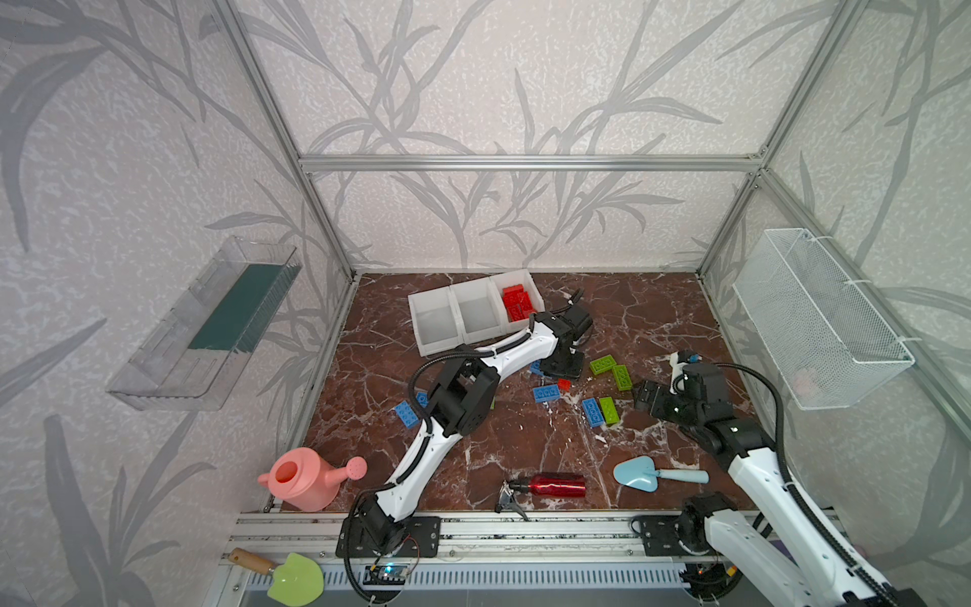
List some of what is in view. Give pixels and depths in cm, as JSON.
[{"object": "white wire mesh basket", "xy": [815, 345], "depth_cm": 80.2}]
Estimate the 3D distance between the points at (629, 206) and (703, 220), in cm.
24.4
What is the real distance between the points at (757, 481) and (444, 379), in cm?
47.3
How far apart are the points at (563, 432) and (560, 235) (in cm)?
59.6
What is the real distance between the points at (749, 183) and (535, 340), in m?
0.773
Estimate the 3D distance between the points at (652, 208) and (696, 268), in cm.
31.8
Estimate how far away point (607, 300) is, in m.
1.161
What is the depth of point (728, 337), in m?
1.126
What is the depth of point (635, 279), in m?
1.213
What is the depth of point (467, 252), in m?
1.217
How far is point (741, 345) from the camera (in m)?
1.092
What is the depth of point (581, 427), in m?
0.900
